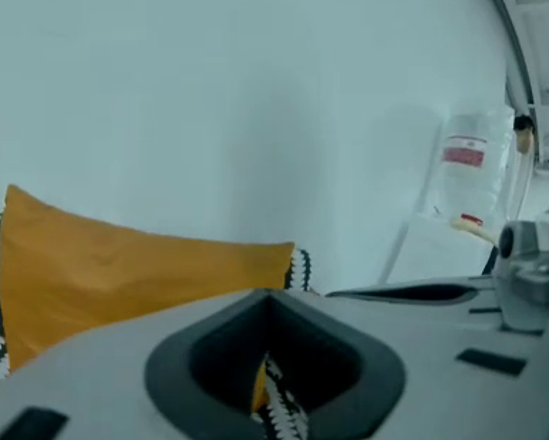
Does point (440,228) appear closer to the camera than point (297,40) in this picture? no
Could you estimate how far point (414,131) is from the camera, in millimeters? 659
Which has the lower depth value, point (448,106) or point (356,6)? point (356,6)
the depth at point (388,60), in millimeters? 532
